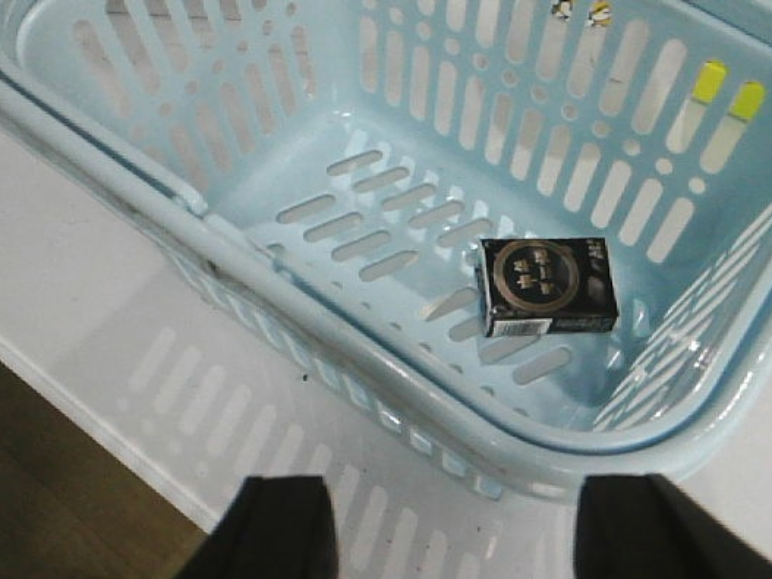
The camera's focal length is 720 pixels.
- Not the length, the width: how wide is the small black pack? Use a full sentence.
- The small black pack is roughly 7.5cm across.
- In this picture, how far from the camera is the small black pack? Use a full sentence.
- The distance between the lens and the small black pack is 40.0cm.
